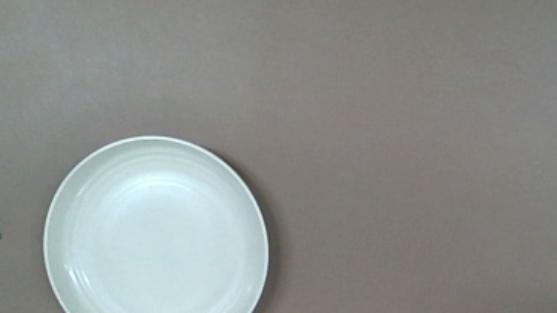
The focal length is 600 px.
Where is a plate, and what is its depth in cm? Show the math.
Position in the image: (155, 229)
Endpoints: (43, 249), (267, 249)
Apparent size = 267 - 43 = 224 px
Physical size ≈ 19.8 cm
Depth = focal length * physical size / apparent size = 600 * 19.8 / 224 = 53.0 cm
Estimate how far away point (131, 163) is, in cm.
52.1
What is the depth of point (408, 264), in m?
0.530
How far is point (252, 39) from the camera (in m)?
0.513
